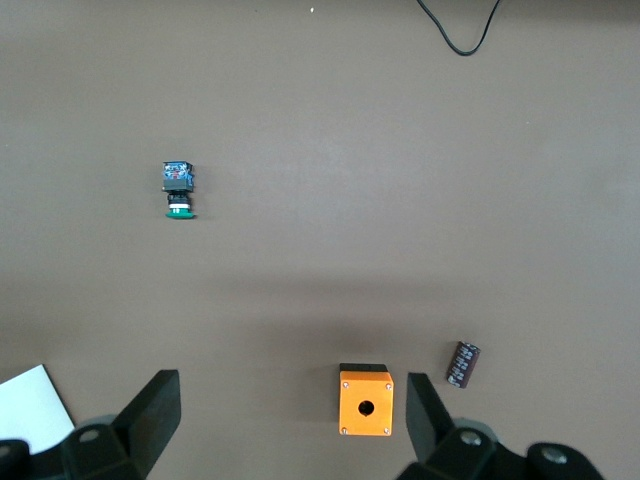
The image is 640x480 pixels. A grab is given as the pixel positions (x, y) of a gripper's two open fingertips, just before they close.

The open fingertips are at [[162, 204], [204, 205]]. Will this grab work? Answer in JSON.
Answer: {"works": true}

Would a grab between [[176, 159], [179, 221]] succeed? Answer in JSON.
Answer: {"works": true}

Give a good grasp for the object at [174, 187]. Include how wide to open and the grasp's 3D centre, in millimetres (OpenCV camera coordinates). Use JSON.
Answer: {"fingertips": [[161, 190], [200, 191]], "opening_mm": 57, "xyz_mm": [-206, -74, 562]}

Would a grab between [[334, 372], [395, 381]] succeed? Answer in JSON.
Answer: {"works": true}

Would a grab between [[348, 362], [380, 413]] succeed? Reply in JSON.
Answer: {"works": false, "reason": "finger_hits_object"}

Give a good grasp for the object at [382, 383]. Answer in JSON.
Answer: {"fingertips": [[333, 397], [394, 398]]}

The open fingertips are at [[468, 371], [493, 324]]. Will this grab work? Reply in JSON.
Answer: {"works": false, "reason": "finger_hits_object"}

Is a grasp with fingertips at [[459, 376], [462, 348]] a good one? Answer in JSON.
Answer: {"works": false, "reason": "too_narrow"}

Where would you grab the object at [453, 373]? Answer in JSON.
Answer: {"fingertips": [[451, 387], [471, 337]]}

